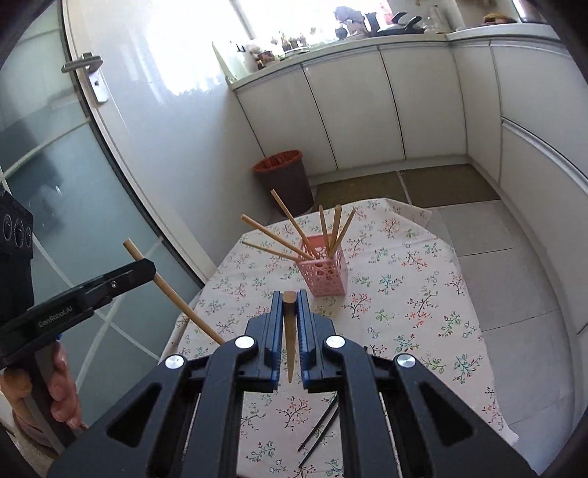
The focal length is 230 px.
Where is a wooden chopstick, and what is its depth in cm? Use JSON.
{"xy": [313, 253], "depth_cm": 43.7}
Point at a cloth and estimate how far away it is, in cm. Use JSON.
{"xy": [407, 299], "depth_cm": 35.8}
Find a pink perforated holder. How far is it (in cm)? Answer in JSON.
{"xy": [325, 276], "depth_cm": 39.9}
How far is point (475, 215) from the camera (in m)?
0.723
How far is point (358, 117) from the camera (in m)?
1.008
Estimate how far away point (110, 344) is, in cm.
31.3
